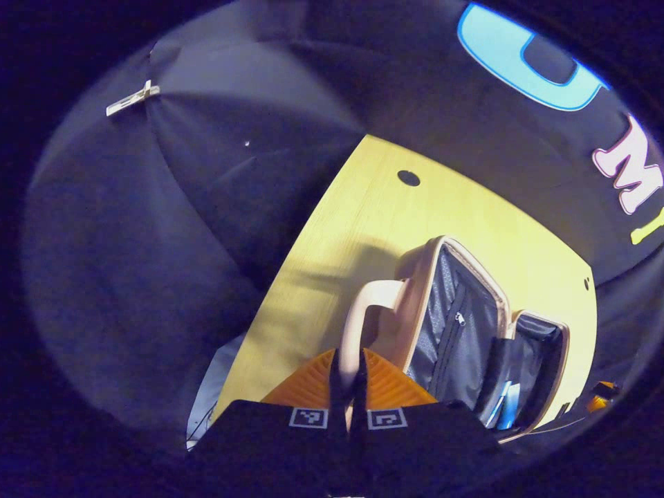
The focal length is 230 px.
- the spot at pixel [443, 343] to the spot at pixel [519, 206] dist (millimetres): 568
- the suitcase near [461, 325] observed depth (millimetres): 216
- excess range of the spot at pixel [512, 149] relative to the spot at pixel [505, 306] (millimetres): 75
- depth of the spot at pixel [443, 343] (millimetres): 200
- line length the suitcase near [461, 325] to the spot at pixel [389, 254] (millimetres): 174
- the spot at pixel [288, 123] camera range (millimetres): 431
- the spot at pixel [260, 131] depth (millimetres): 423
- which farther the spot at pixel [519, 206] or the spot at pixel [389, 254]: spot at pixel [519, 206]
